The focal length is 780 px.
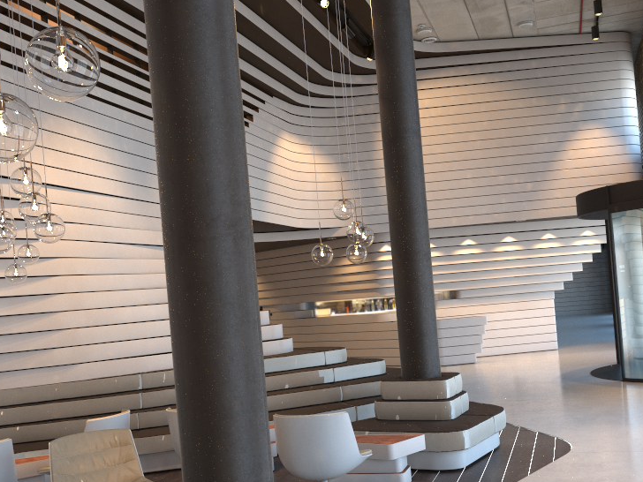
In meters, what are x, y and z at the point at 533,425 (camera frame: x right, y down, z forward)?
(2.25, 1.96, 8.13)

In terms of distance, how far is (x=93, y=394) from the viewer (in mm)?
7828

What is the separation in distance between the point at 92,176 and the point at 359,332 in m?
9.08

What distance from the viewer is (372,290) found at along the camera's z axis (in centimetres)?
1609

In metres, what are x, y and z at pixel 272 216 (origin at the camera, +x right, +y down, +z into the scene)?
(-0.85, -0.41, 13.51)

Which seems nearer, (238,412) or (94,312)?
(238,412)

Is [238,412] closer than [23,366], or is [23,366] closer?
[238,412]

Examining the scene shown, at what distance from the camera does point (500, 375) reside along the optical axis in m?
12.8

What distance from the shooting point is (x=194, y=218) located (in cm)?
309

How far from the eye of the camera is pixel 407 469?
6096mm

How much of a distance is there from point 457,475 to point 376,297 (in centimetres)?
1029

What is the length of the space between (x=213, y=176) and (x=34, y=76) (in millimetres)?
1331

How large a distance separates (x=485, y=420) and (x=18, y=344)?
4510 mm

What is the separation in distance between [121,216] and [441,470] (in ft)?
15.3

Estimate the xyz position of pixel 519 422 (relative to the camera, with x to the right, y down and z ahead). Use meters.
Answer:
(2.17, 1.98, 8.40)

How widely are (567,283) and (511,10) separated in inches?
767

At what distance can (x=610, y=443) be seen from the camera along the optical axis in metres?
6.98

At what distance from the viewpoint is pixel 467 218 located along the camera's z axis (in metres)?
15.2

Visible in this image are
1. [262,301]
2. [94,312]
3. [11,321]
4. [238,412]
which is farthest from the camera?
[262,301]

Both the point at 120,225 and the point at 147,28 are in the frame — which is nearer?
the point at 147,28

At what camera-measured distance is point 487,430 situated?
6767 millimetres

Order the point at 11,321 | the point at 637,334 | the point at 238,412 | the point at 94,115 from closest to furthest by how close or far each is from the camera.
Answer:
the point at 238,412
the point at 11,321
the point at 94,115
the point at 637,334

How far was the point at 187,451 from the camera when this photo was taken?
3.08 metres
